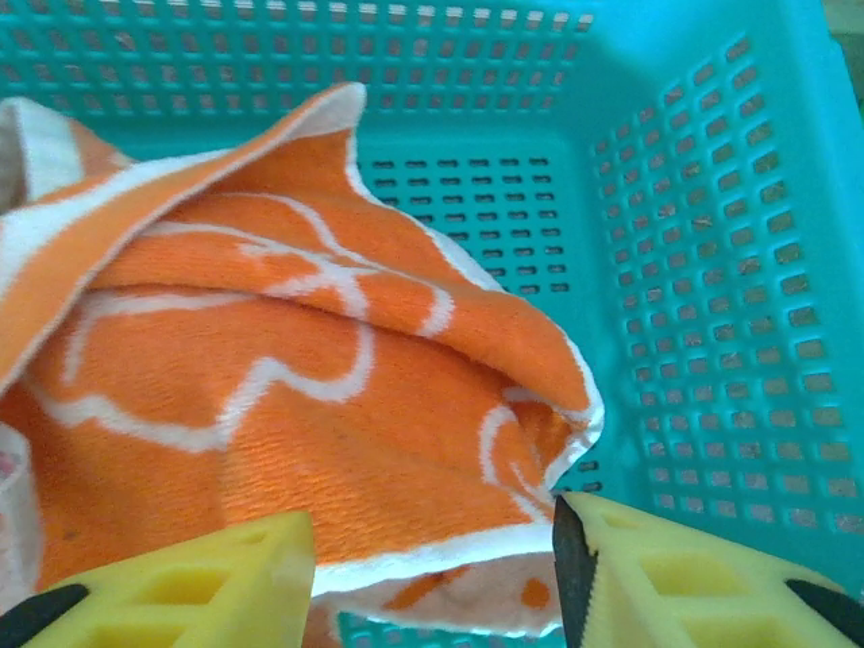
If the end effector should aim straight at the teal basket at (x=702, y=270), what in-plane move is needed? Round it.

Just 10cm right and 0cm up.

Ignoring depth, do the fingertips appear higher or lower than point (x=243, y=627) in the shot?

The fingertips are higher in the shot.

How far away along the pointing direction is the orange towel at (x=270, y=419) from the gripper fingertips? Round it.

4cm more.

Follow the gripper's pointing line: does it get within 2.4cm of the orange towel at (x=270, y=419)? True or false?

false

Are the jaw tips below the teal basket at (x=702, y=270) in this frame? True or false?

True.

